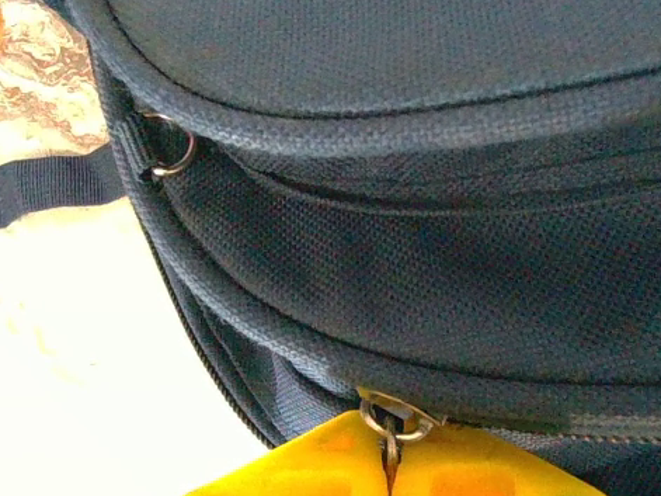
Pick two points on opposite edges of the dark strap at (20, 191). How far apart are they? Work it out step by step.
Actual size ~ 2.2 cm
Edge pixels: (13, 162), (26, 213)
Size in pixels = sqrt((26 - 13)**2 + (213 - 162)**2) = 53 px
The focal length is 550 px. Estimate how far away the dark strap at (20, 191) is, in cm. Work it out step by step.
Distance = focal length * actual size / size in pixels = 550 * 2.2 / 53 = 22.8 cm
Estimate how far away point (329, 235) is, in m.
0.086
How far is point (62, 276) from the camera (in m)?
0.225
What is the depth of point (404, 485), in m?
0.067
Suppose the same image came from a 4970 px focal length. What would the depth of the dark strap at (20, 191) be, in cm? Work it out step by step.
Distance = focal length * actual size / size in pixels = 4970 * 2.2 / 53 = 206.3 cm
